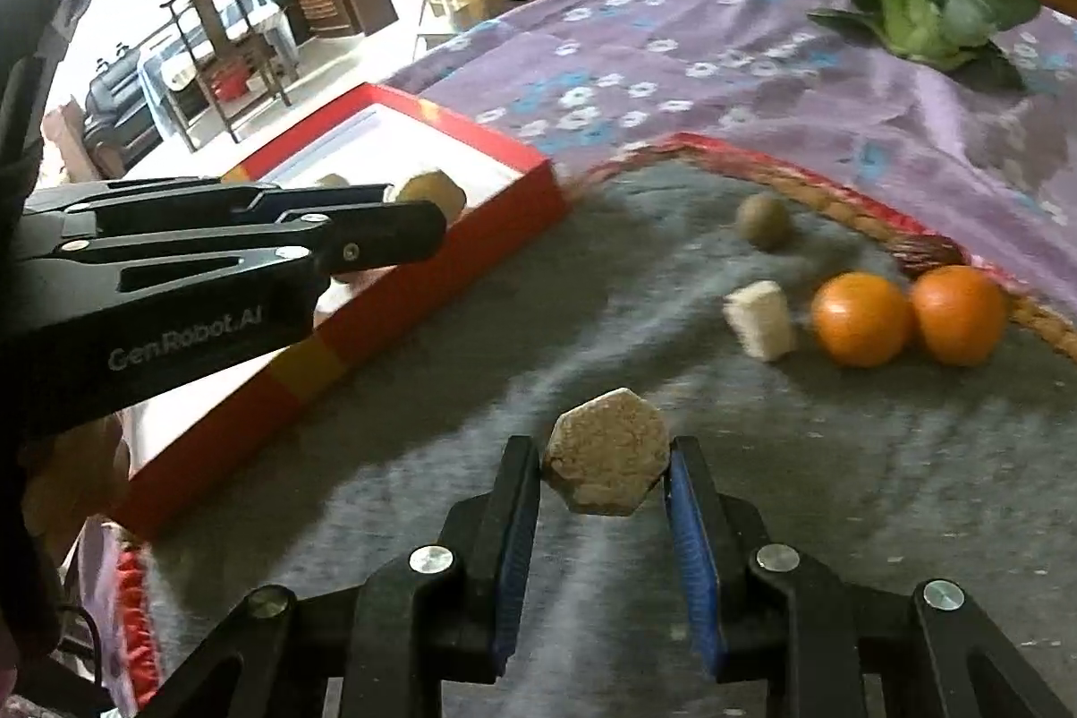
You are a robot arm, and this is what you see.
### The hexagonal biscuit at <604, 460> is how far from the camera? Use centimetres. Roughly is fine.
Maybe 11 centimeters.

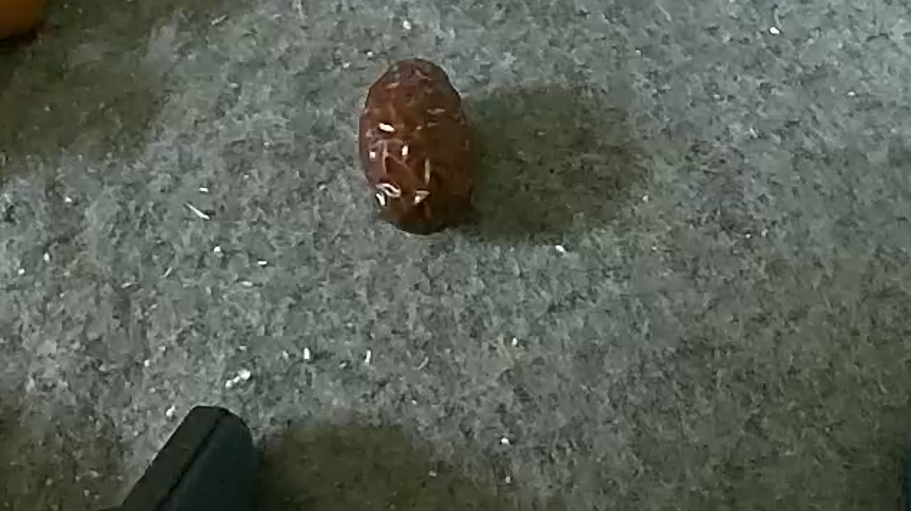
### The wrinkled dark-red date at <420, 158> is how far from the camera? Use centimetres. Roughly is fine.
Maybe 13 centimeters.

